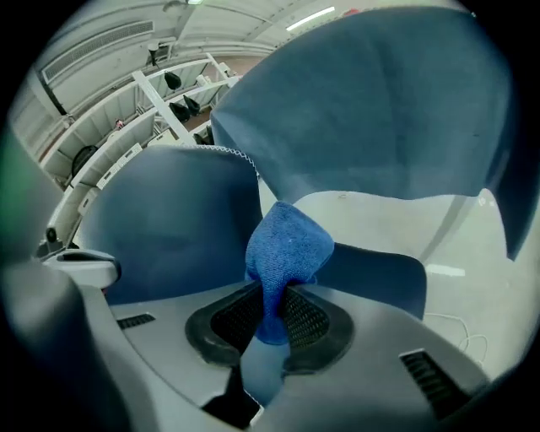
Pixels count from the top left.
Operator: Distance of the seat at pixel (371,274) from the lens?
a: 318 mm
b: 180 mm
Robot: b
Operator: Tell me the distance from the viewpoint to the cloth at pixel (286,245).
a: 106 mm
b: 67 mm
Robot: a
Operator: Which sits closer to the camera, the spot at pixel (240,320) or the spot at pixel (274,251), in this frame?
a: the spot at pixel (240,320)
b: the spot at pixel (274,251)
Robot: a
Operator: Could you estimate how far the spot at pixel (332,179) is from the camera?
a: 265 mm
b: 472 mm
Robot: a
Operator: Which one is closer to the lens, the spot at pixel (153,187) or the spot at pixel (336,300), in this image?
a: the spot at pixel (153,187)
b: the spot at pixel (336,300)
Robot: b
